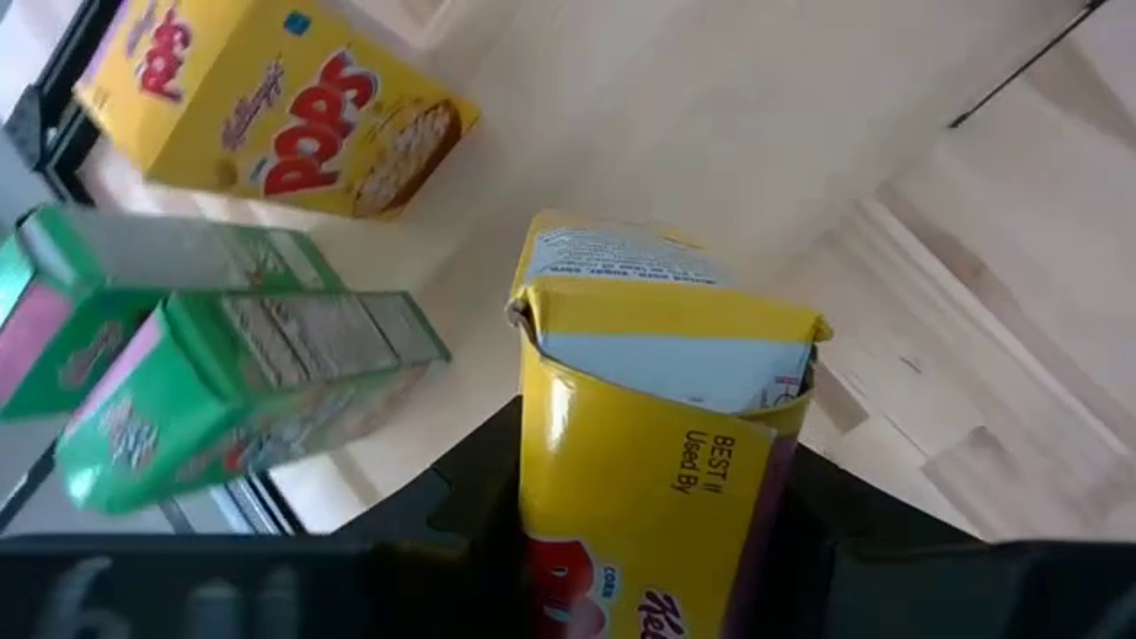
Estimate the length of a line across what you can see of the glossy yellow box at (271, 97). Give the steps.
Actual size ≈ 13.2 cm
Opposite edges: (90, 65), (464, 131)
Size in the image = √((464 - 90)² + (131 - 65)²) = 380 px
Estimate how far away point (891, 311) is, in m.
0.345
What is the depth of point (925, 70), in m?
0.206
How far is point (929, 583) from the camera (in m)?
0.047
